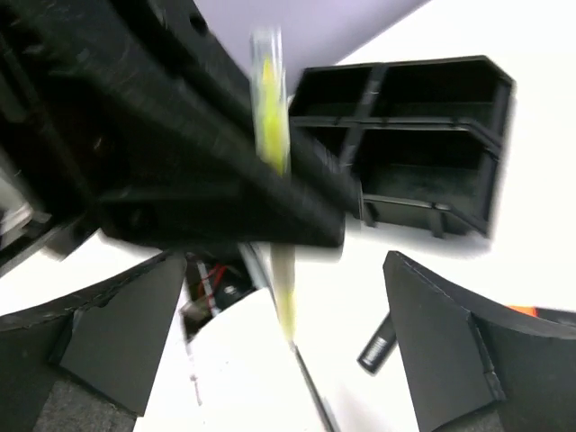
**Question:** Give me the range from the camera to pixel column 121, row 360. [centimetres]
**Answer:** Estimated at 9.9 cm.

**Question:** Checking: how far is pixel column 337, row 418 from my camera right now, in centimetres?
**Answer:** I'd say 38.6 cm.

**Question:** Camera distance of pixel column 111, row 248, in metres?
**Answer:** 0.692 m.

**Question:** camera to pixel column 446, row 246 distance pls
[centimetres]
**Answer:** It's about 43.4 cm away.

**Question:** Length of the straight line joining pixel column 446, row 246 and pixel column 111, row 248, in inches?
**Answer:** I'd say 24.0 in.

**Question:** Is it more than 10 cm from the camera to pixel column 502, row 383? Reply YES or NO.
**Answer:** NO

